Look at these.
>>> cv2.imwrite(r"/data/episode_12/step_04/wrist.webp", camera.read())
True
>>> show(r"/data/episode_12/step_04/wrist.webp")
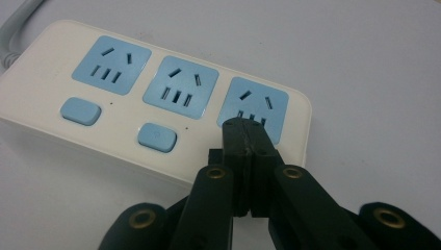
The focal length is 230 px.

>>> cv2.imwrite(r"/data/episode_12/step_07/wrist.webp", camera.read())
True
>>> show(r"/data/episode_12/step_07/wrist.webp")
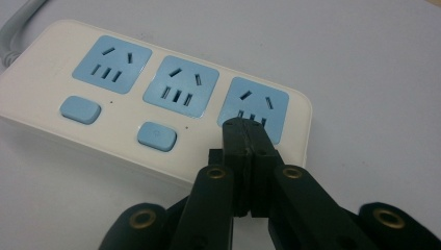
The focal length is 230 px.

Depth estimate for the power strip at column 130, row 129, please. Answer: Looks like 112 mm.
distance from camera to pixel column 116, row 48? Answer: Somewhere near 132 mm.
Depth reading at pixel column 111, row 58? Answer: Depth: 129 mm.
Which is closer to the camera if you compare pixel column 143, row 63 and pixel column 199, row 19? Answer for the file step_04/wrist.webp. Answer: Pixel column 143, row 63 is closer to the camera.
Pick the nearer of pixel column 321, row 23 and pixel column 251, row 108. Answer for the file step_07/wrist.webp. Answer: Pixel column 251, row 108.
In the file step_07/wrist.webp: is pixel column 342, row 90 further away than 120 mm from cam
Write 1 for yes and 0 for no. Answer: 1
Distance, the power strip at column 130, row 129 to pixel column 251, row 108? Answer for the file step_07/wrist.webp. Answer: approx 64 mm
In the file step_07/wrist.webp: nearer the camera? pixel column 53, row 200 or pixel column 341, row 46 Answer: Pixel column 53, row 200.
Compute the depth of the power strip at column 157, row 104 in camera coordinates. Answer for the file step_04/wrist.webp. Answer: The power strip at column 157, row 104 sits about 119 mm away.
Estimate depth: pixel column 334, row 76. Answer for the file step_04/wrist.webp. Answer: The camera is 176 mm from pixel column 334, row 76.
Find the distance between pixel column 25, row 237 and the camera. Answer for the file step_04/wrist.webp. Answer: The depth is 115 mm.
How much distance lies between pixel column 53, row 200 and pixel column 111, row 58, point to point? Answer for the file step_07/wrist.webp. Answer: That's roughly 84 mm.
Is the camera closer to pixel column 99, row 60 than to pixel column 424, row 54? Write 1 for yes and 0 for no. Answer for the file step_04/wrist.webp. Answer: 1
